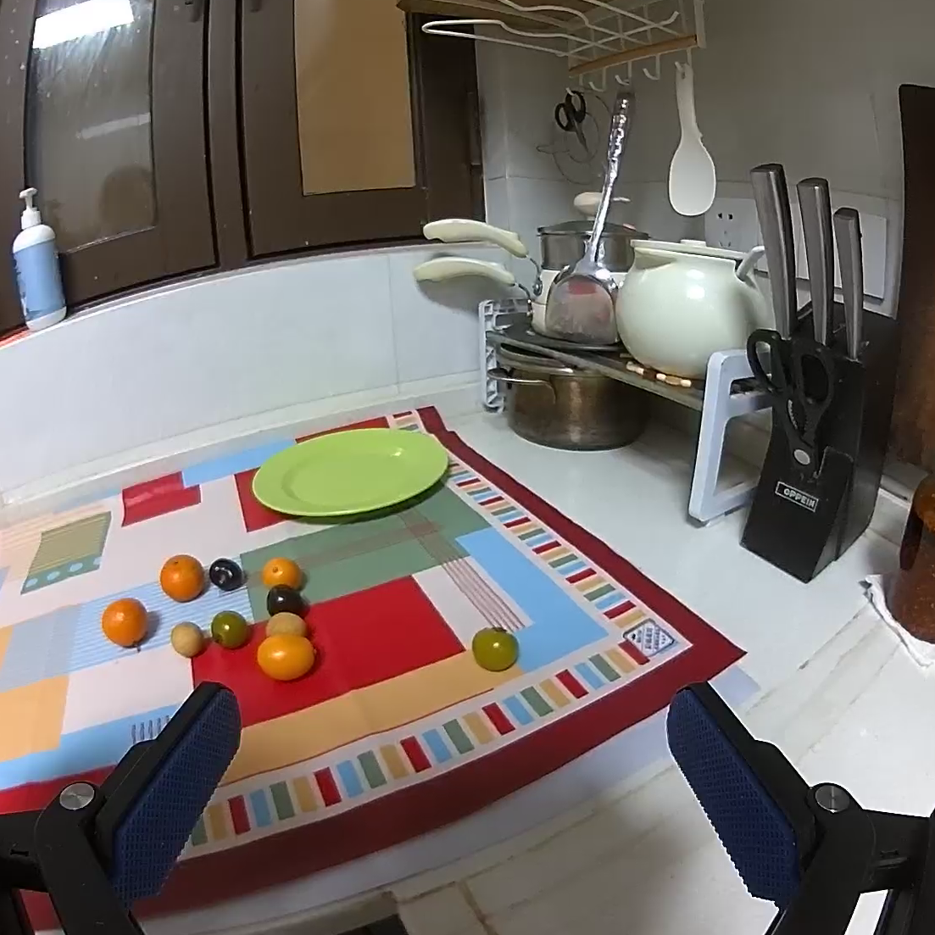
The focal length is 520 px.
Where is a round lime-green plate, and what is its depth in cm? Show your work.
Pixel: (349, 472)
Opposite edges: (252, 490), (445, 454)
Size in pixels = √((445 - 252)² + (490 - 454)²) = 196 px
Physical size ≈ 21.9 cm
Distance = focal length · physical size / size in pixels = 520 · 21.9 / 196 = 58.1 cm
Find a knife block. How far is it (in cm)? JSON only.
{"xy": [806, 514], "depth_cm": 36.6}
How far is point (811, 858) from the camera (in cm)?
5.1
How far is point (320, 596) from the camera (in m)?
0.406
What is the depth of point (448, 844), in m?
0.226
